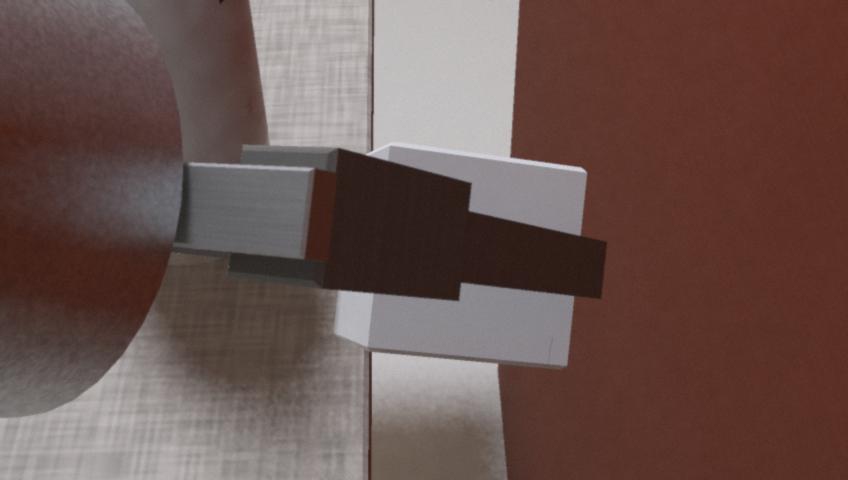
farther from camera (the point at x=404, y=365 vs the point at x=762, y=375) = The point at x=404, y=365.
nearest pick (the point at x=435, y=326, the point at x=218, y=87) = The point at x=435, y=326.
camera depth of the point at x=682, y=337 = 398 mm.
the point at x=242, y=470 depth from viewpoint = 413 mm.
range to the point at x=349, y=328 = 285 mm.
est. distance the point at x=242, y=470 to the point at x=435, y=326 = 177 mm.
